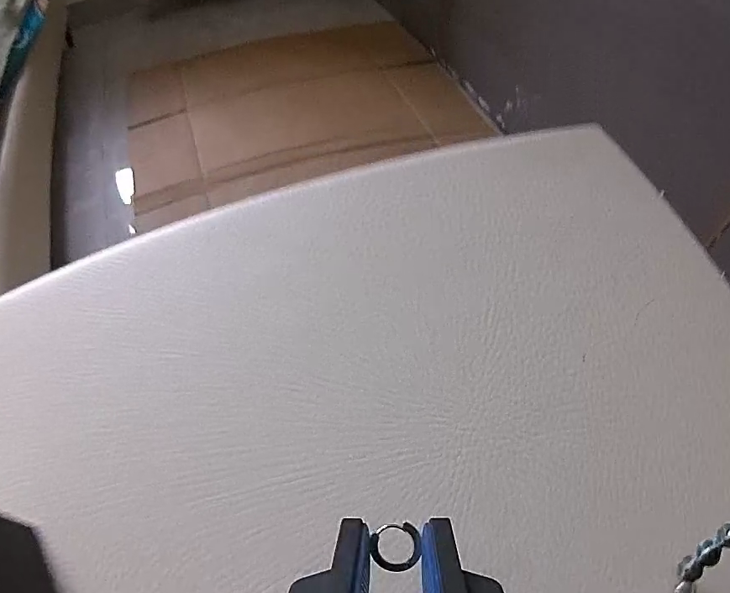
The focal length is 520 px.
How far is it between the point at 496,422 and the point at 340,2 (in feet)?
4.692

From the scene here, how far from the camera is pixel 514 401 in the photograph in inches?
7.05

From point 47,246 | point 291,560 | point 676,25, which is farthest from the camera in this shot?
point 47,246

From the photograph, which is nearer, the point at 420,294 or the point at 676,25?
the point at 420,294

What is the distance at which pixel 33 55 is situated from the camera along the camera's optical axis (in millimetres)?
725

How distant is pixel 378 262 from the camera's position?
0.211 metres

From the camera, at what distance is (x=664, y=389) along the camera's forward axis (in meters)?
0.183

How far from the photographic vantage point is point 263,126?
0.952 metres

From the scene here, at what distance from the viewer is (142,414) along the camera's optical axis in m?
0.171

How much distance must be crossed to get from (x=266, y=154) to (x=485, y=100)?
1.456ft

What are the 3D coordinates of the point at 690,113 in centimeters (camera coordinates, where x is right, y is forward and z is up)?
(40.0, 53.5, 25.4)

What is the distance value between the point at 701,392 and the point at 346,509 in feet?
0.504

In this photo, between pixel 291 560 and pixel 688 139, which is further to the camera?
pixel 688 139

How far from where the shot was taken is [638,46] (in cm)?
57.9

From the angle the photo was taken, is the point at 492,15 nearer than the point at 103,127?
Yes

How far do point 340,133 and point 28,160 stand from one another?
546 millimetres

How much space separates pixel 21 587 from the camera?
0.362 feet

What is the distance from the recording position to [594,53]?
0.662 metres

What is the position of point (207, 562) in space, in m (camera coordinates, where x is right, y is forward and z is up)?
(-0.052, 0.144, -0.083)

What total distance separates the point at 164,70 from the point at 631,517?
4.143 ft

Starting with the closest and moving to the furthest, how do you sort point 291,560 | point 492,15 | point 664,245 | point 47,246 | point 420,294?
1. point 291,560
2. point 420,294
3. point 664,245
4. point 47,246
5. point 492,15

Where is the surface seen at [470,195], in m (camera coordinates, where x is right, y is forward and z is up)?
(0.048, 0.234, 0.048)

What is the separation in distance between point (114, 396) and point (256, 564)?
82 millimetres
